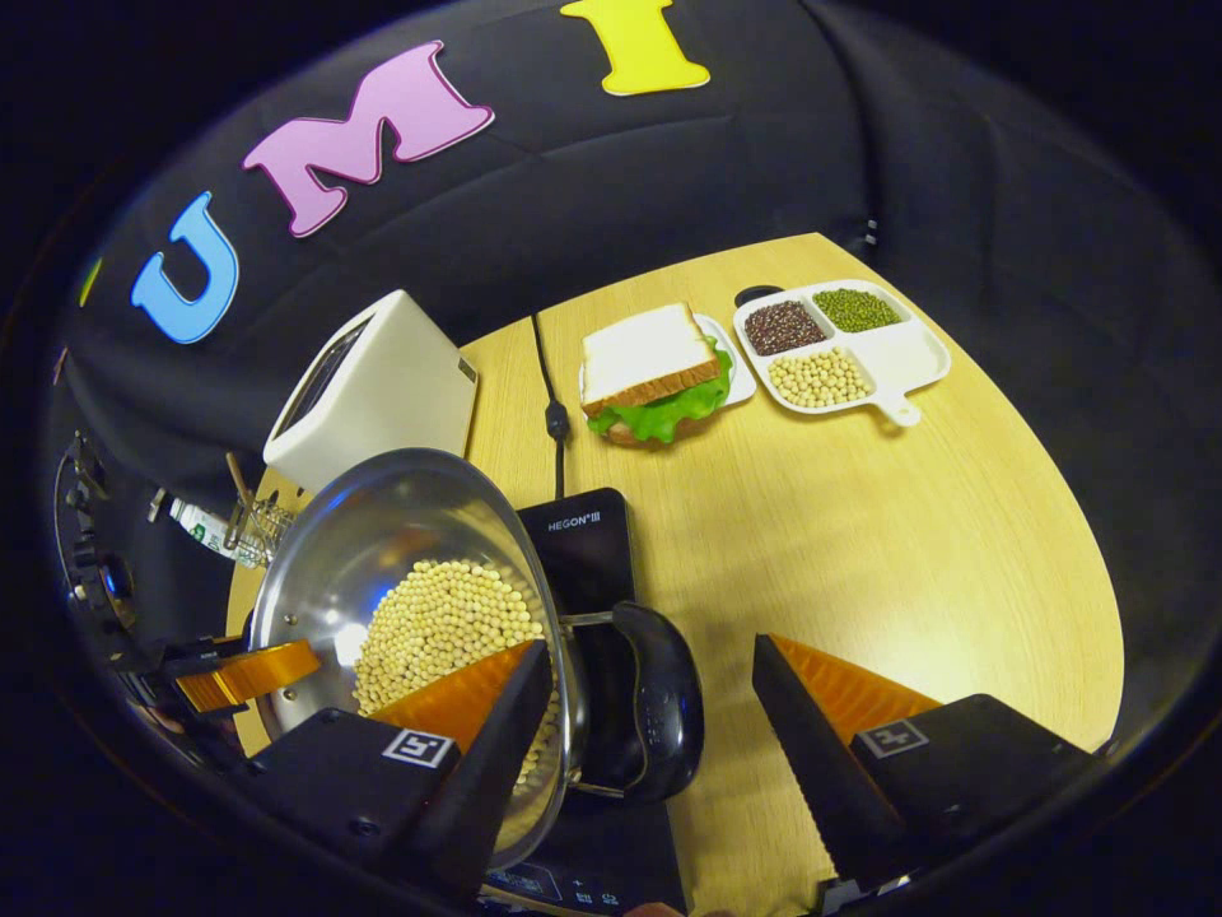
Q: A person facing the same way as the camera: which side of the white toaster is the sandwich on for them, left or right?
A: right
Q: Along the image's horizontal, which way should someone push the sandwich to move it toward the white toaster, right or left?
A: left
